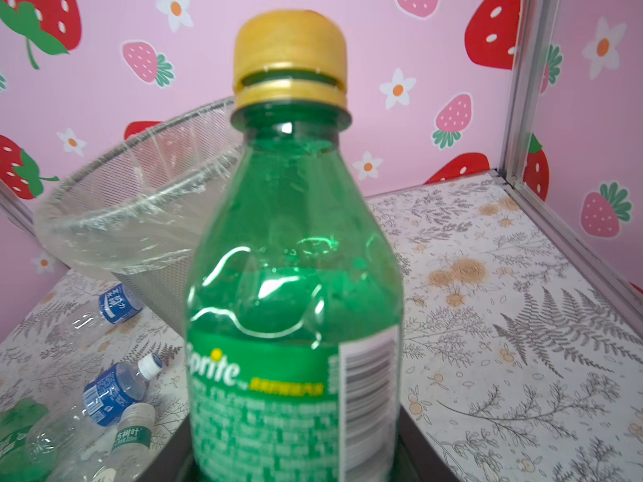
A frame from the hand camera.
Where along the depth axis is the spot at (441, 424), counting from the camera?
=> 29.2 centimeters
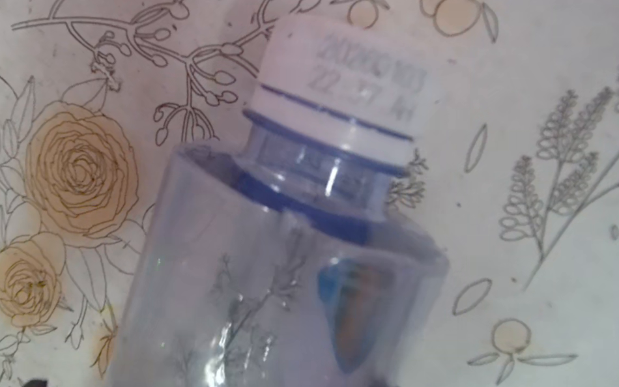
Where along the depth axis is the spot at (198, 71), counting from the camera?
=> 11.4 centimeters
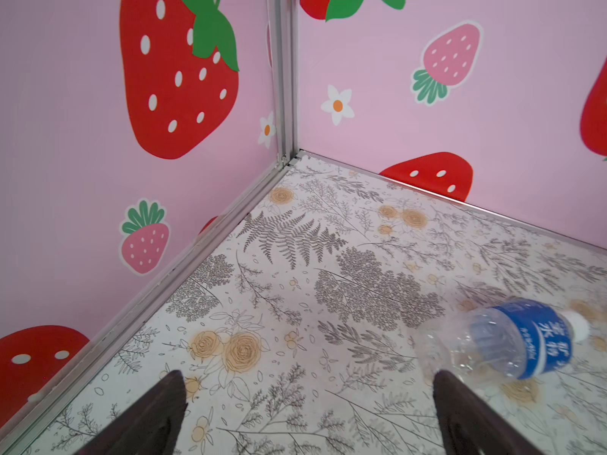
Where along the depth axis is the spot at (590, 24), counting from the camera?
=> 27.8 centimeters
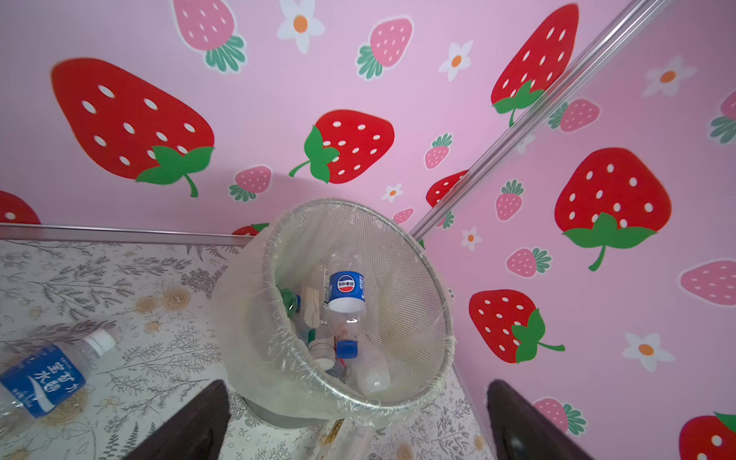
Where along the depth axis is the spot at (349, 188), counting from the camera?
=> 63.8 centimeters
